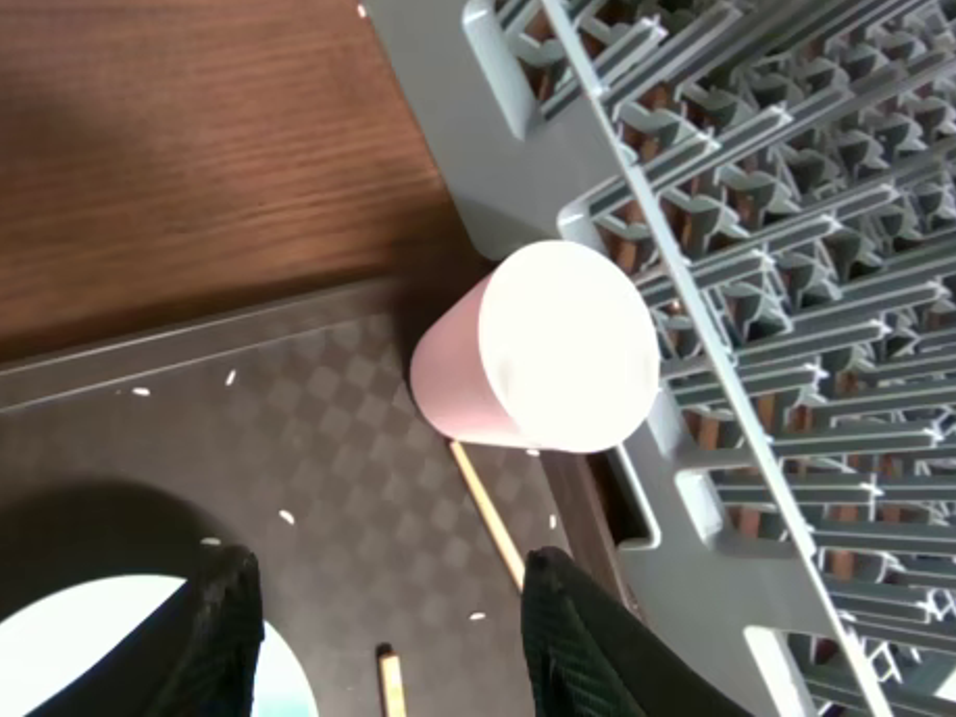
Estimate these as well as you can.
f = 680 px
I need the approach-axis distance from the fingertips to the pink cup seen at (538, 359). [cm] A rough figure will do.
Approx. 14 cm.

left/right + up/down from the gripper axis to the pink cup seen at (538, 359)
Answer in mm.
The in-plane displacement from the gripper axis to the pink cup seen at (538, 359) amounts to 50 mm to the right and 37 mm down.

